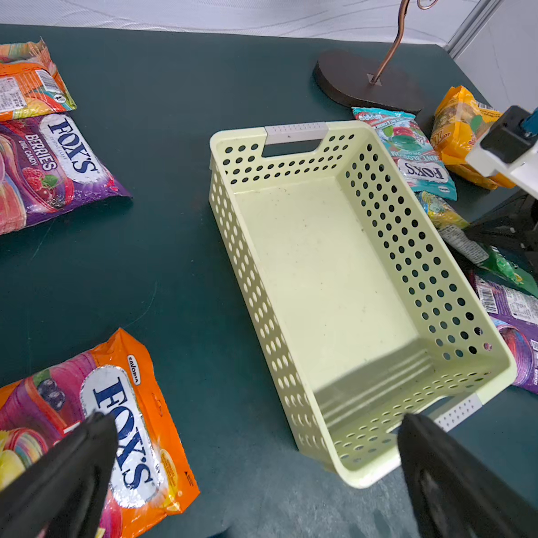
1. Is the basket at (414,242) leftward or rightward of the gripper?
Confirmed: right.
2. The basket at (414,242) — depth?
The basket at (414,242) sits about 351 millimetres away.
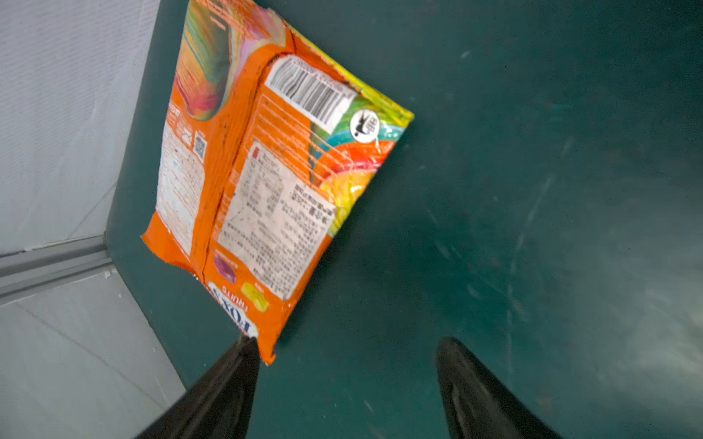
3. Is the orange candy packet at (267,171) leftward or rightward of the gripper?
Confirmed: left.
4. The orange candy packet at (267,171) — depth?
The orange candy packet at (267,171) sits about 109 millimetres away.
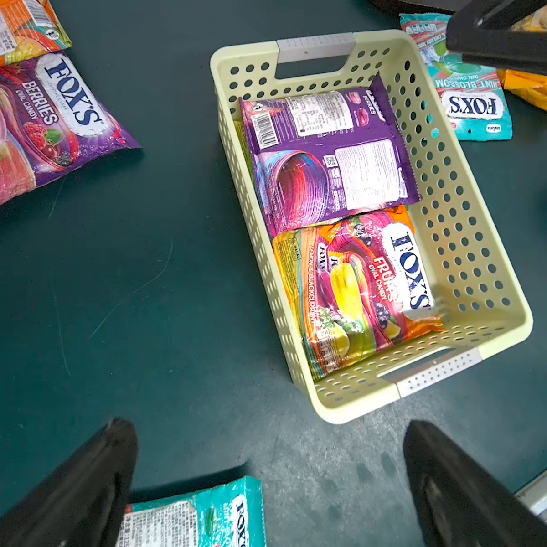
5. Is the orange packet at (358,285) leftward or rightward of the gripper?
Confirmed: right.
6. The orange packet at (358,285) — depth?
The orange packet at (358,285) sits about 299 millimetres away.
